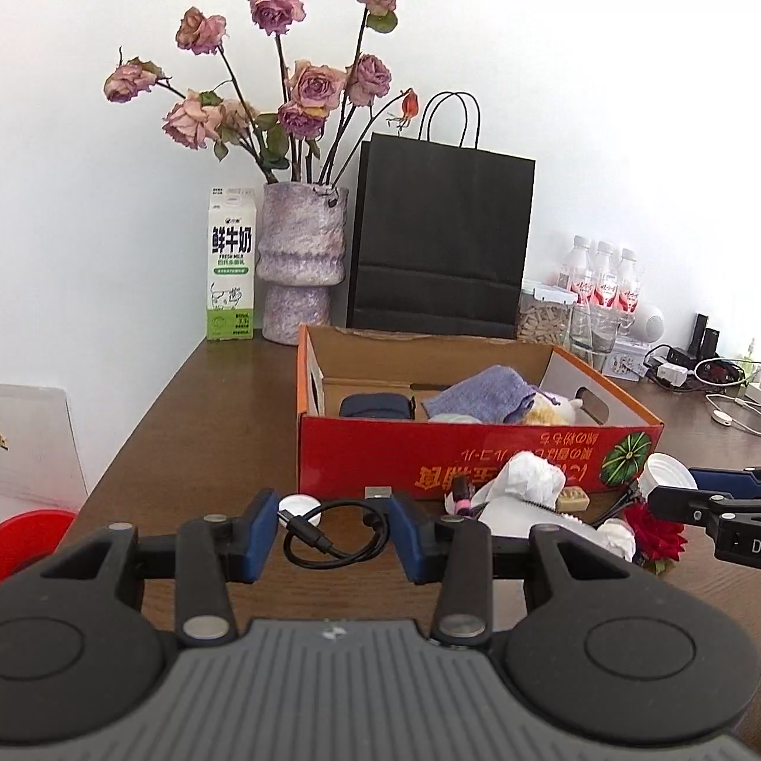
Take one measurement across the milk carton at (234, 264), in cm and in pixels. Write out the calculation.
Real size ≈ 6.8 cm
Opposite edges: (208, 264), (254, 265)
Apparent size = sqrt((254 - 208)^2 + (265 - 264)^2) = 46 px
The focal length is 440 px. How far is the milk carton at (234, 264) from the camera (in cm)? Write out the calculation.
Distance = focal length * real size / apparent size = 440 * 6.8 / 46 = 65.0 cm
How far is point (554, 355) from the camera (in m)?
0.518
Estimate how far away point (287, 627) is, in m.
0.059
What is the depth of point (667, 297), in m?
0.736
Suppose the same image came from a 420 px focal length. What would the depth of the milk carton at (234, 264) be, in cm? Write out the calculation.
Distance = focal length * real size / apparent size = 420 * 6.8 / 46 = 62.1 cm
